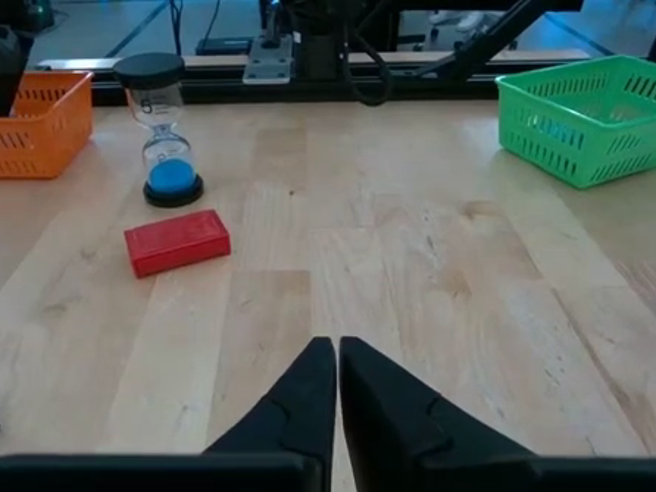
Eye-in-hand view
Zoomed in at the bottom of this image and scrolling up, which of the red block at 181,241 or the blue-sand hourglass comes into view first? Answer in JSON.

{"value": "the red block"}

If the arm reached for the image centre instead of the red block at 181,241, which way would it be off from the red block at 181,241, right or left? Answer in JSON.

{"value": "right"}

